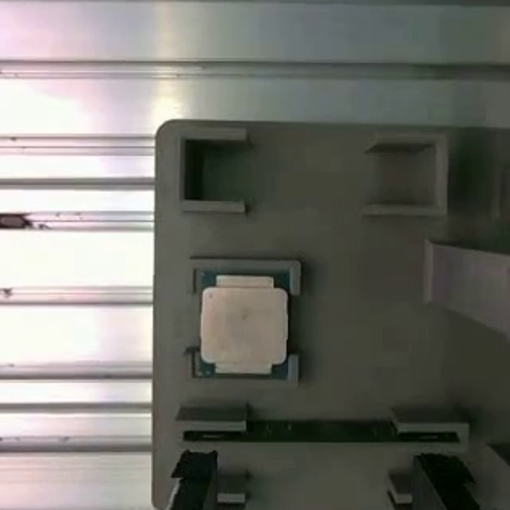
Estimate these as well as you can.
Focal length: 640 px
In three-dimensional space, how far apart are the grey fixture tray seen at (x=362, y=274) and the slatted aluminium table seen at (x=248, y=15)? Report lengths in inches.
5.8 inches
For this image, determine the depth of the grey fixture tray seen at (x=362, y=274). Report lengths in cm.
33.1 centimetres
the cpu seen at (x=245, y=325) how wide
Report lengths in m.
0.043 metres
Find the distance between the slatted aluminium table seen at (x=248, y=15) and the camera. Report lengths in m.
0.330 metres
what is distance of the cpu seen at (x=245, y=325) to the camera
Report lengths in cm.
31.6 centimetres
